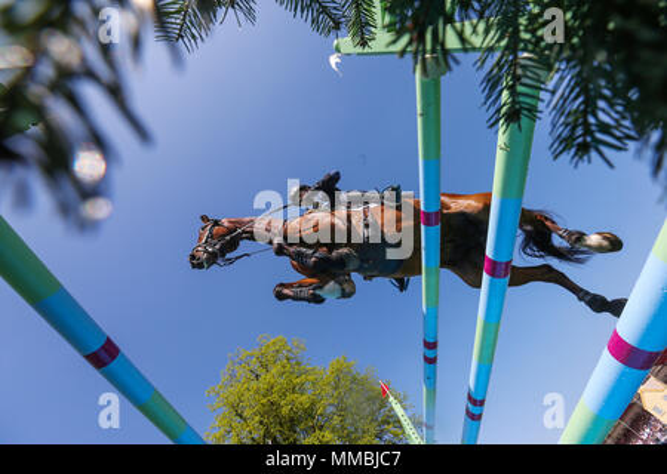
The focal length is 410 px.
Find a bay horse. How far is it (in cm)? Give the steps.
Pixel: (374, 261)
Endpoints: (196, 246), (620, 249)
Span in the image = sqrt((620 - 196)^2 + (249 - 246)^2) = 424 px
Actual span ≈ 288.6 cm
Depth = focal length * actual span / span in the image = 410 * 288.6 / 424 = 279.1 cm
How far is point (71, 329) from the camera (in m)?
1.99
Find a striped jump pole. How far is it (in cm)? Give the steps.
Pixel: (500, 248)
Endpoints: (467, 443), (526, 58)
Span in the image = sqrt((526 - 467)^2 + (443 - 58)^2) = 389 px
Actual span ≈ 224.4 cm
Depth = focal length * actual span / span in the image = 410 * 224.4 / 389 = 236.5 cm
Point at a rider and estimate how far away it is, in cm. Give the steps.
Pixel: (331, 193)
Endpoints: (289, 193), (399, 190)
Span in the image = sqrt((399 - 289)^2 + (193 - 190)^2) = 110 px
Actual span ≈ 78.2 cm
Depth = focal length * actual span / span in the image = 410 * 78.2 / 110 = 291.5 cm
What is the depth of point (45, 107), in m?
0.70
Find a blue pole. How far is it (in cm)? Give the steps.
Pixel: (430, 227)
Endpoints: (430, 61), (430, 443)
Span in the image = 443 - 61 = 382 px
Actual span ≈ 237.2 cm
Depth = focal length * actual span / span in the image = 410 * 237.2 / 382 = 254.6 cm
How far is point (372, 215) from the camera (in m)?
2.81
